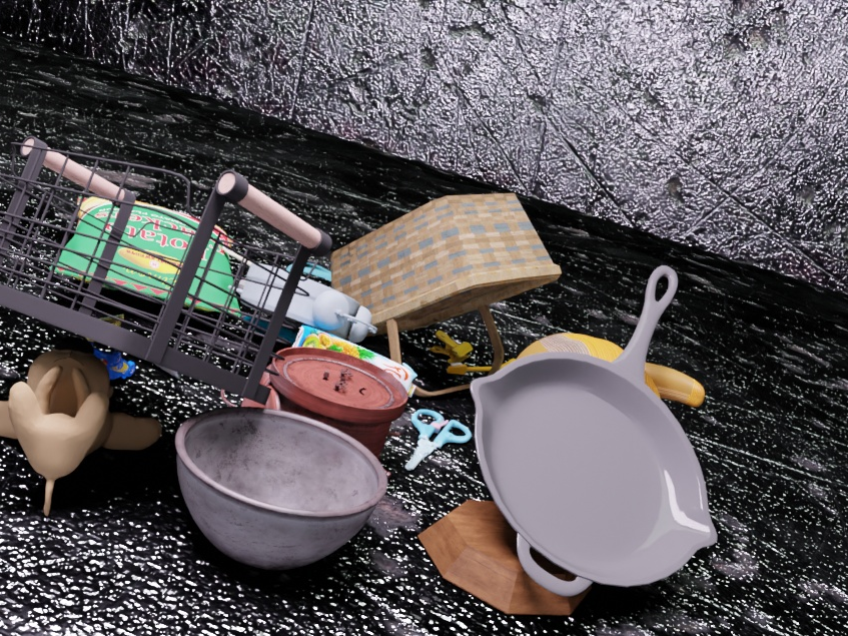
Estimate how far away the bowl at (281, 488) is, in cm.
62.8
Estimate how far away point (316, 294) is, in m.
1.16
